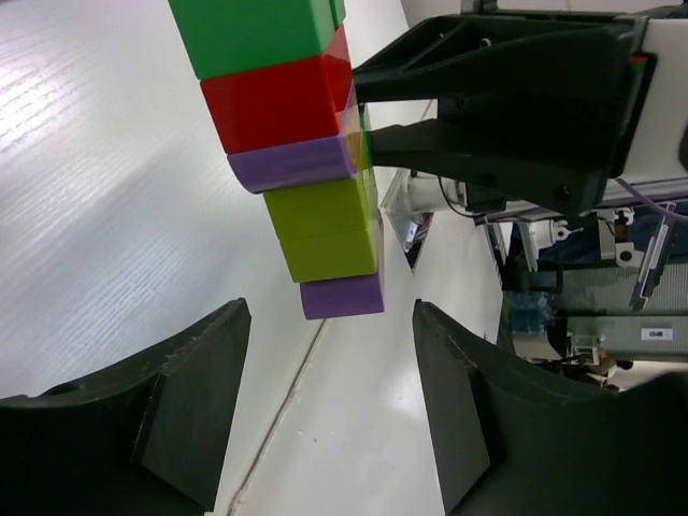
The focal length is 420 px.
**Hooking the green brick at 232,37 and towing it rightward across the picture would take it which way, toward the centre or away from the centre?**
Toward the centre

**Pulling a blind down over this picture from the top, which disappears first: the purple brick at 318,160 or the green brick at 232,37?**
The green brick

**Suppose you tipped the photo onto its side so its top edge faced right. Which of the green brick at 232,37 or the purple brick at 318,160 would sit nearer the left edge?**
The purple brick

